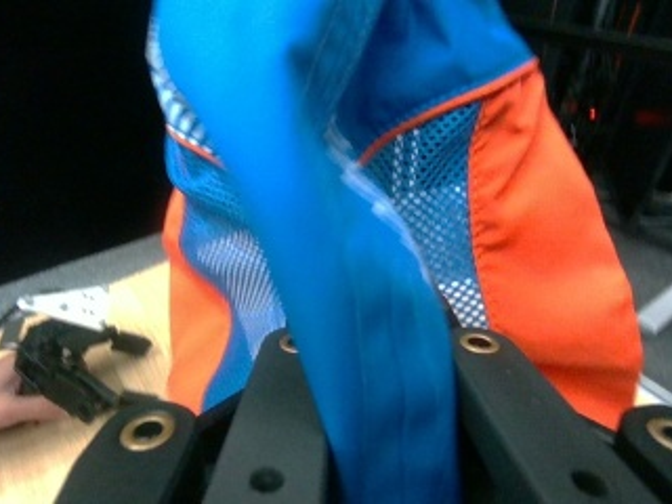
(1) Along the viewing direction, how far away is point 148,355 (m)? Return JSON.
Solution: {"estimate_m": 0.522}
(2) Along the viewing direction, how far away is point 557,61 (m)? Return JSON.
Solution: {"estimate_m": 1.849}
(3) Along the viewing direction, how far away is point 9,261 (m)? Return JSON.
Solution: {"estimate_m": 1.444}
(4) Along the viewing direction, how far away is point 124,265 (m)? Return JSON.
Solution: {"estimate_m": 1.640}
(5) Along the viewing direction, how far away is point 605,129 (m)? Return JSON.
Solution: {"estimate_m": 1.920}
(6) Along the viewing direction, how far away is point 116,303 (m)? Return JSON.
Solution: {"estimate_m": 0.588}
